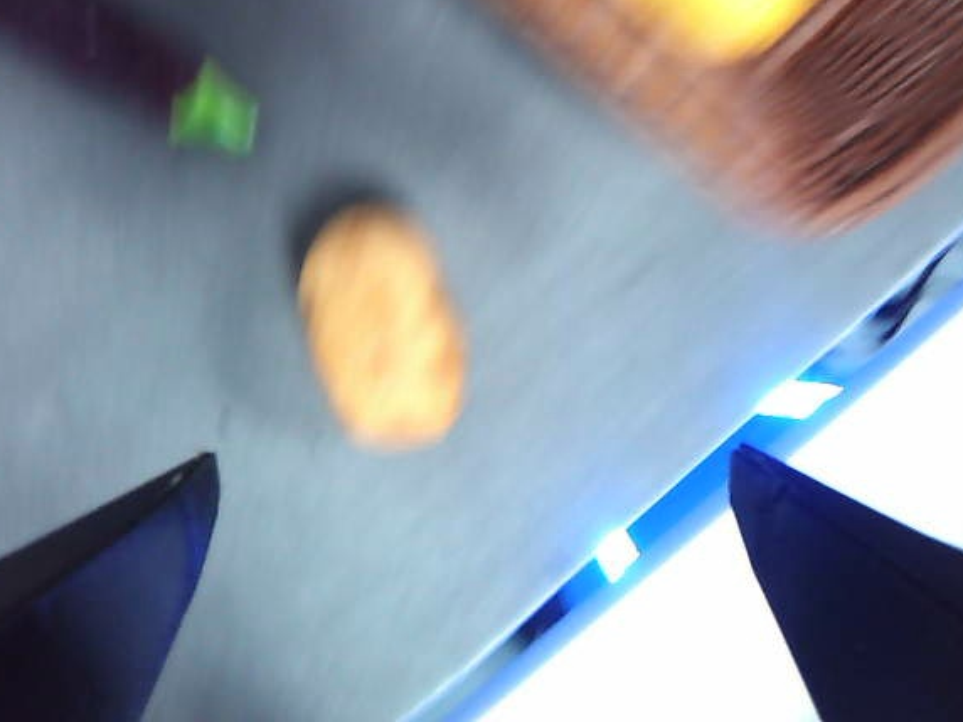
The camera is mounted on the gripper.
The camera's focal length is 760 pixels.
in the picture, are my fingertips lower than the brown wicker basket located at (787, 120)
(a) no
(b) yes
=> b
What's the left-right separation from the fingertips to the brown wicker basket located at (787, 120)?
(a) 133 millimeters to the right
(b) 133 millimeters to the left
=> a
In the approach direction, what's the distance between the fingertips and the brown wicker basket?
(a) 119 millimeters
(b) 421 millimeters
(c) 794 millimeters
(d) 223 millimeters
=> d
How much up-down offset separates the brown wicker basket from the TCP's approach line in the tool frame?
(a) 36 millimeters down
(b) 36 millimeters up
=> b
